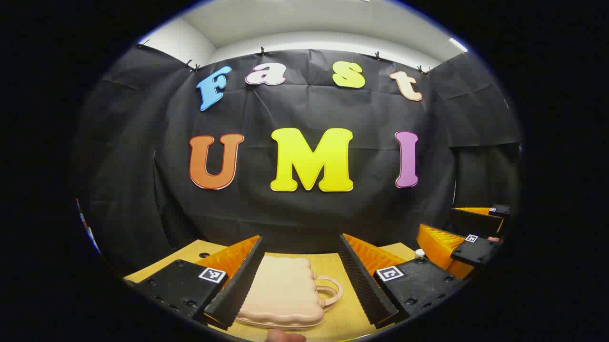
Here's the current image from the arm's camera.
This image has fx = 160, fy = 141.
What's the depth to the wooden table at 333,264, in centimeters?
49.6 cm.
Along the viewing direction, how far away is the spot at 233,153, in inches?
23.6 in.
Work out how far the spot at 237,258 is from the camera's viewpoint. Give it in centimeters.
8.8 cm.
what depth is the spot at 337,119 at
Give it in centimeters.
61.5 cm.
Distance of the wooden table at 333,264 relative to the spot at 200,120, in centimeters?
99.0 cm.
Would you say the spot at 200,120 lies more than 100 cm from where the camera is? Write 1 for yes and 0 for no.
0
